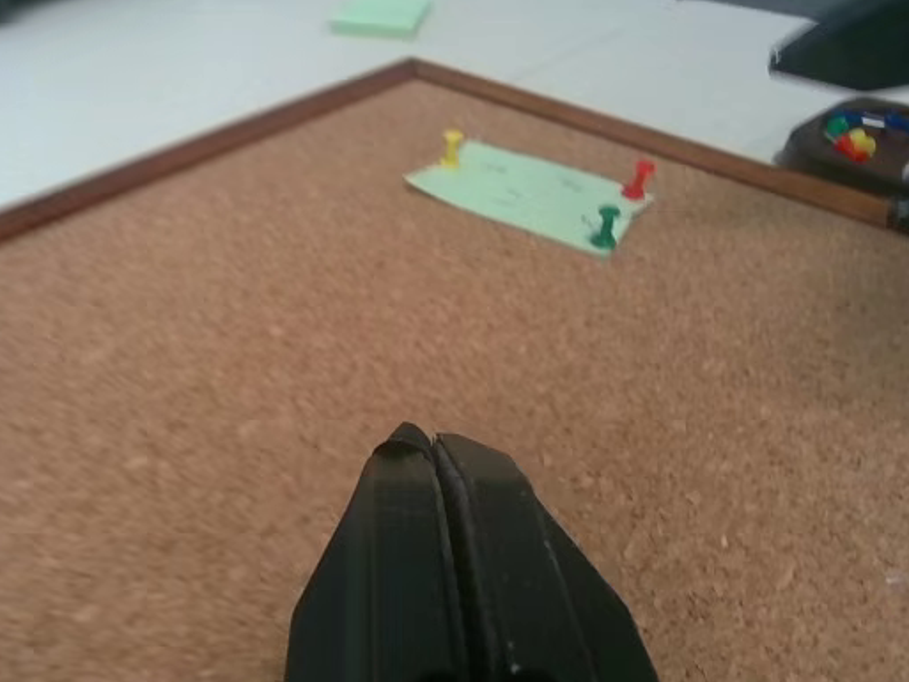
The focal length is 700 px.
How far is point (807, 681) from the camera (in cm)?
11.8
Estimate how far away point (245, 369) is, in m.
0.175
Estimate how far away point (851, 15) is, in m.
0.184
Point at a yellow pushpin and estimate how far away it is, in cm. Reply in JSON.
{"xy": [454, 135], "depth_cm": 25.5}
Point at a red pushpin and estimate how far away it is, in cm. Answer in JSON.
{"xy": [635, 188], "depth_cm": 24.3}
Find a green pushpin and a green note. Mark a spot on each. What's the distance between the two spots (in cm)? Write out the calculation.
Green pushpin: pixel (605, 240), depth ≈ 22.2 cm
Green note: pixel (376, 11), depth ≈ 43.9 cm
Difference across the image ≈ 20.7 cm
Depth difference = 43.9 - 22.2 = 21.7 cm
Total distance = √(difference across the image² + depth difference²) = √(20.7² + 21.7²) = 30.0 cm
